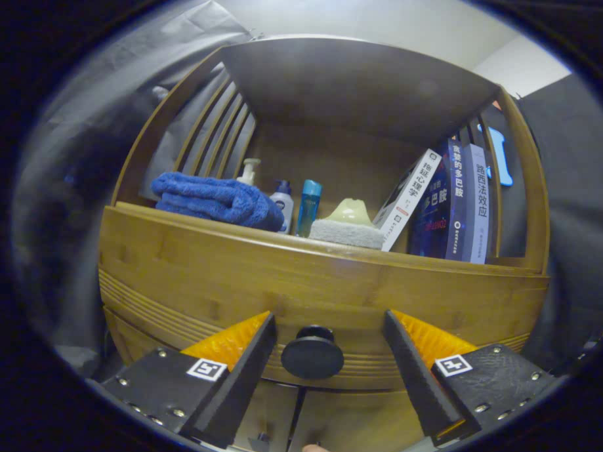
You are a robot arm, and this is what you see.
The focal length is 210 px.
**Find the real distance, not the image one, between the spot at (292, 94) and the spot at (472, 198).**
46.7cm

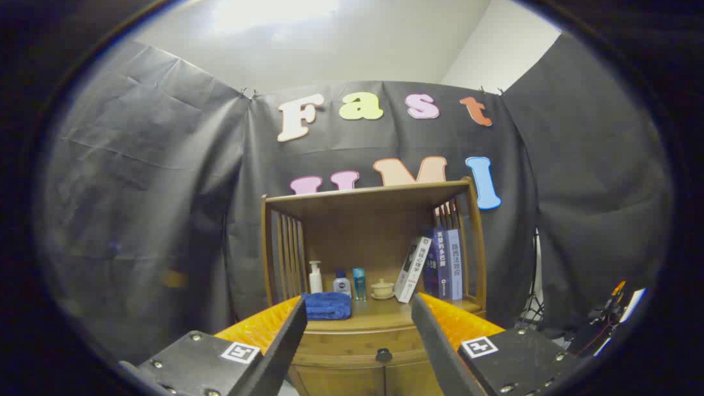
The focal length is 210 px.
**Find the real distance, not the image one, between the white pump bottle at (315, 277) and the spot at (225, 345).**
71.7cm

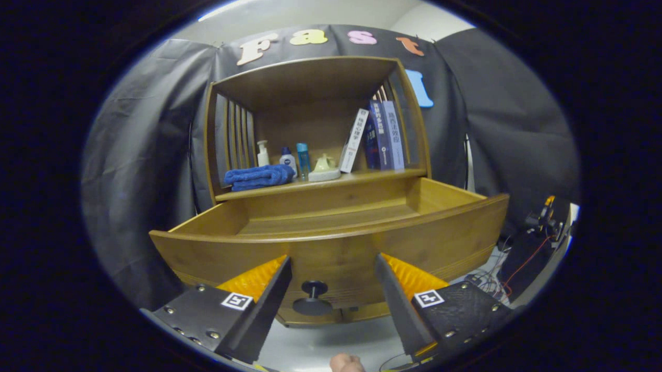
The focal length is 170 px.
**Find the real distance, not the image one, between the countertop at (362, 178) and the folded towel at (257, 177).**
26.4cm

